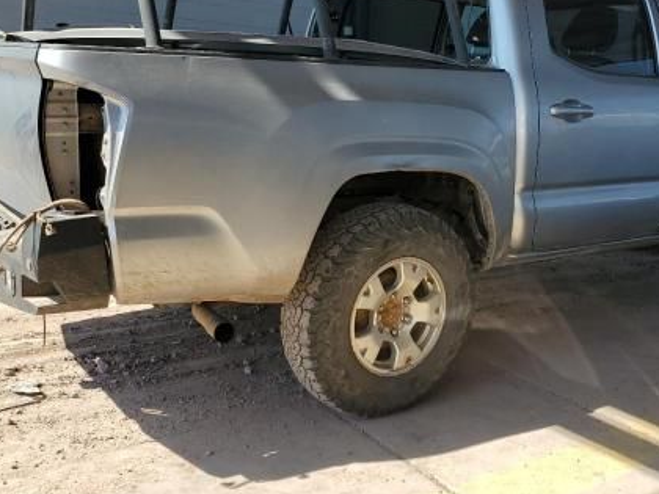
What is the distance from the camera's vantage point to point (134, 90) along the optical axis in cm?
255

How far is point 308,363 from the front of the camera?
3.11 metres

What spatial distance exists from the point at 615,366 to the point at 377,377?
1432 millimetres

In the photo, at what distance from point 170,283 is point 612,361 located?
239 centimetres

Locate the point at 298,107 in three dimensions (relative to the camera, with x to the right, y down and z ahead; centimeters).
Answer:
(-10, -48, 282)

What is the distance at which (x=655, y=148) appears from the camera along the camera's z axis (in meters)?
4.04

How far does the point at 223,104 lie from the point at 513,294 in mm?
3017

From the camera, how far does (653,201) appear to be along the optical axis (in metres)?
4.09

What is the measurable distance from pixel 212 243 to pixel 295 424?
930 millimetres

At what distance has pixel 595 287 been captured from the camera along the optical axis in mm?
5403

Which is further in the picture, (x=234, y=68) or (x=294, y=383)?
(x=294, y=383)

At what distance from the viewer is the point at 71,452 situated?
3042 mm

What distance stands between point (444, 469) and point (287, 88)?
58.3 inches

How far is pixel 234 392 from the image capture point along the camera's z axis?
11.7 ft

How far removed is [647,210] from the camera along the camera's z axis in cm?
409

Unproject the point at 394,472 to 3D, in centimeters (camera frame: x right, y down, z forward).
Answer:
(24, 82, 295)

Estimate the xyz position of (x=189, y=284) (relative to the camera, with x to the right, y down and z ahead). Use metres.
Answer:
(-0.48, 0.13, 2.83)

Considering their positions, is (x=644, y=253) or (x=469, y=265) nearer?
(x=469, y=265)

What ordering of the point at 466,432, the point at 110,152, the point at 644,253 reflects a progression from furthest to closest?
the point at 644,253 → the point at 466,432 → the point at 110,152

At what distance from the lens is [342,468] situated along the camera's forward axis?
298 cm

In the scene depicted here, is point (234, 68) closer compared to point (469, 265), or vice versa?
point (234, 68)

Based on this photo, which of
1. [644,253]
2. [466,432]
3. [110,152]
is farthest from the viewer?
[644,253]

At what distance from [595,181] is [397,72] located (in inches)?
50.2
